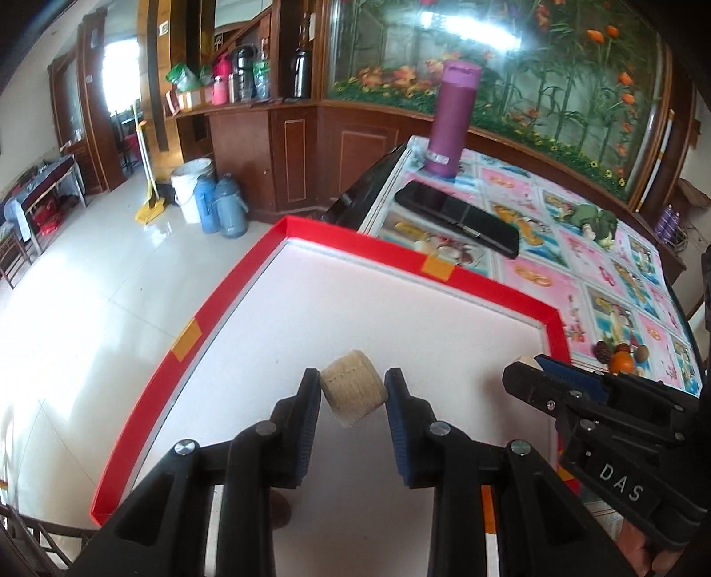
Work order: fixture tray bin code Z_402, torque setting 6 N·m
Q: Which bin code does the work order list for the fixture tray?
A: The fixture tray's bin code is Z_402.
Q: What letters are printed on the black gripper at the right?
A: DAS
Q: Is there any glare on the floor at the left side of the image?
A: Yes, bright light reflects off the glossy floor tiles there.
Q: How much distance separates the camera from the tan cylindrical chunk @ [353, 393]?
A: 4.3 in.
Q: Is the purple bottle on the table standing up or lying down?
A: It's standing upright.
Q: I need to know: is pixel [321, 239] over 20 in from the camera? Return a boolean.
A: False
